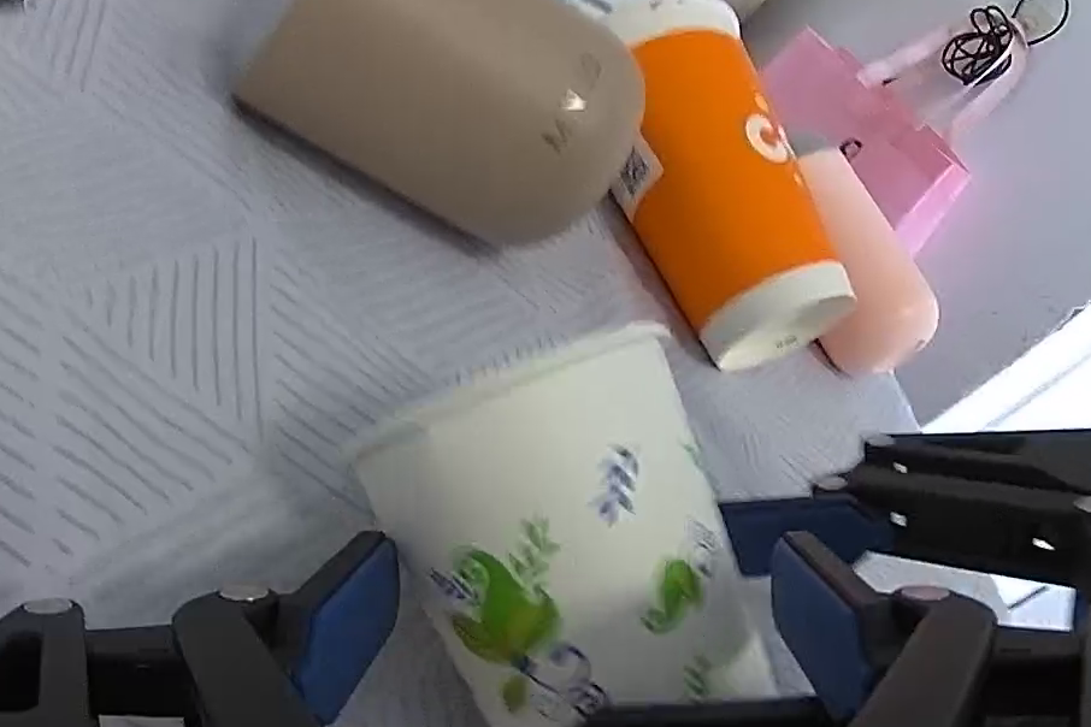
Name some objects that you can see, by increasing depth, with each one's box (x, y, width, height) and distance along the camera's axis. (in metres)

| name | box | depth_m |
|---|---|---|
| pink cup | [790, 131, 149, 245] | 0.386 |
| pink bag | [761, 25, 265, 228] | 0.916 |

